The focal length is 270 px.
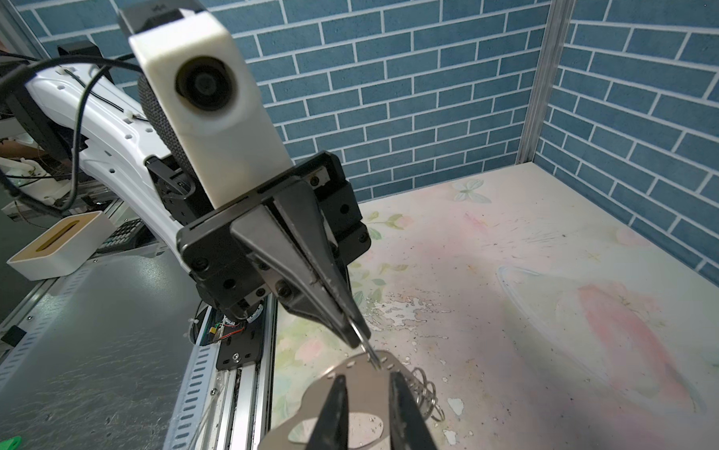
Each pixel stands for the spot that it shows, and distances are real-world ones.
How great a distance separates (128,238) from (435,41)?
890 mm

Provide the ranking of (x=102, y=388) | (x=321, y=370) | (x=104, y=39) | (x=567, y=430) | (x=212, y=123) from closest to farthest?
(x=212, y=123) → (x=567, y=430) → (x=321, y=370) → (x=102, y=388) → (x=104, y=39)

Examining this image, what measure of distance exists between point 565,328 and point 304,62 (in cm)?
65.4

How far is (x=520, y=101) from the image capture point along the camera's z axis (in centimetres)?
71.3

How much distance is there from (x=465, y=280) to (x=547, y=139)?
496 mm

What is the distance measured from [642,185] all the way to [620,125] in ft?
0.399

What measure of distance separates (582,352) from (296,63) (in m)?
0.688

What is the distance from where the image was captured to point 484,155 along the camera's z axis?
78.4cm

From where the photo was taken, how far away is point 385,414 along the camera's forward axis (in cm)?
35.0

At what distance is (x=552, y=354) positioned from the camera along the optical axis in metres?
0.375

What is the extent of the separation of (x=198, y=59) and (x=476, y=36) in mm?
697

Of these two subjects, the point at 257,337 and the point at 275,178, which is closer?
the point at 275,178

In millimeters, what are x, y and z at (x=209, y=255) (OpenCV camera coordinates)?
(-71, 14, 129)

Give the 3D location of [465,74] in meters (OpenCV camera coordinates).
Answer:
(0.254, -0.335, 0.648)

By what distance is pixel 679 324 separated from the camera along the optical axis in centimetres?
37.8

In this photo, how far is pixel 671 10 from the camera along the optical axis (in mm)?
428

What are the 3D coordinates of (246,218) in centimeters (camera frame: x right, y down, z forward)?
(-5.4, -0.3, 13.1)

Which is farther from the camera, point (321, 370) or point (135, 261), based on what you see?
point (135, 261)

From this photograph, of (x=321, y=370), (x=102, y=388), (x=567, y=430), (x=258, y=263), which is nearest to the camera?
(x=258, y=263)

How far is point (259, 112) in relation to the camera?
0.113m

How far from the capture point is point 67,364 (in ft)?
1.582

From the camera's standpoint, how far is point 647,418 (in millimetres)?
305

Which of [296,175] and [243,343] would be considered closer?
[296,175]
